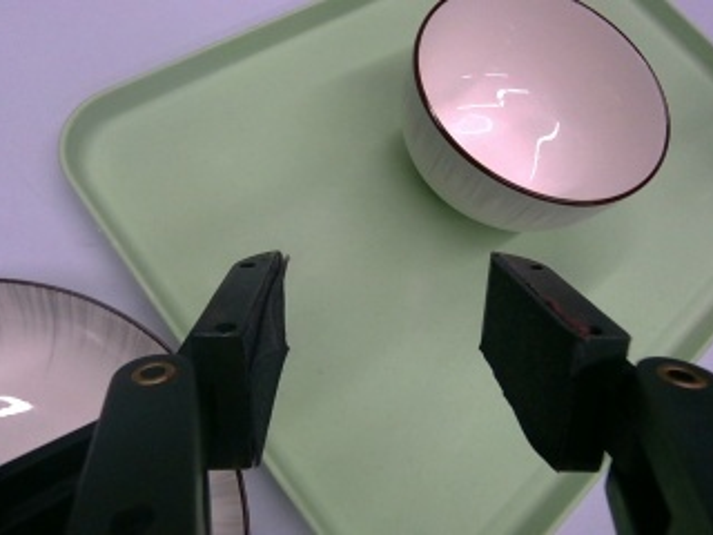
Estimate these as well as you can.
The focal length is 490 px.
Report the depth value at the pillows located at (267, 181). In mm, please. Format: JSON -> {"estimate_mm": null}
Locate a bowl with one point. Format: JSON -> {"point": [535, 105]}
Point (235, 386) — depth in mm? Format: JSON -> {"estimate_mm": 75}
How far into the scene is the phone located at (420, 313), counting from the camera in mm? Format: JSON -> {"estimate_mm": null}
